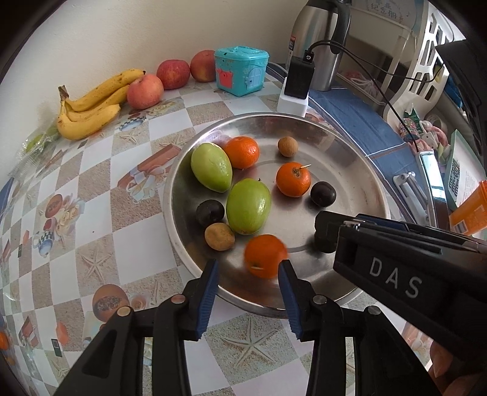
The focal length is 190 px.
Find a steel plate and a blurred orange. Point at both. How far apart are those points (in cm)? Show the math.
Steel plate: at (168, 198), depth ≈ 15.6 cm
Blurred orange: at (265, 256), depth ≈ 13.9 cm
Offset across the image ≈ 9.5 cm
Depth offset = 15.6 − 13.9 = 1.7 cm
Distance = √(offset across the image² + depth offset²) = √(9.5² + 1.7²) = 9.7 cm
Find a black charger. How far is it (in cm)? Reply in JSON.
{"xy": [297, 79], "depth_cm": 22.3}
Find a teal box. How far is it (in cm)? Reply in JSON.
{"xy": [242, 70], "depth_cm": 24.4}
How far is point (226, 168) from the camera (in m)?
0.179
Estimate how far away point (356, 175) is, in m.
0.202
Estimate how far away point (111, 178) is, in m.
0.200
